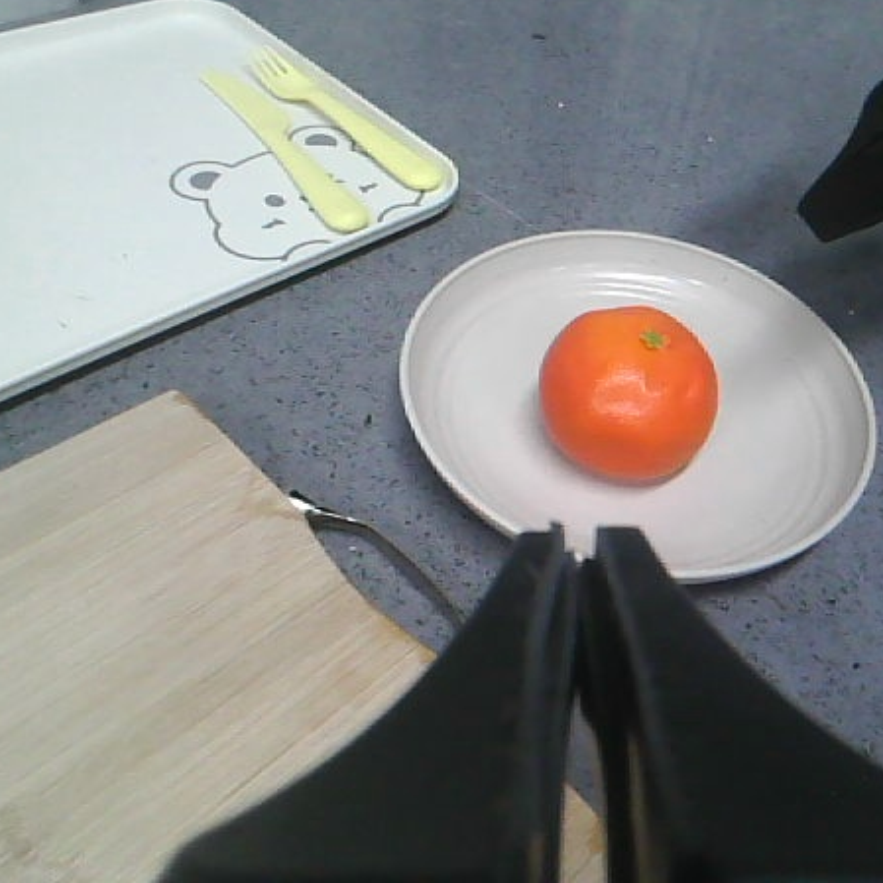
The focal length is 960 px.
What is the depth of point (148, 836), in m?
0.26
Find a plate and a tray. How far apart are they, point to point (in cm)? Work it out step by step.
Plate: at (783, 465), depth ≈ 41.1 cm
Tray: at (115, 203), depth ≈ 47.2 cm
Difference across the image ≈ 33.5 cm
Depth difference = 47.2 − 41.1 = 6.1 cm
Straight-line distance = √(difference across the image² + depth difference²) = √(33.5² + 6.1²) = 34.1 cm
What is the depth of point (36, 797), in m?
0.27
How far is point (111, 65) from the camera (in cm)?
56.3
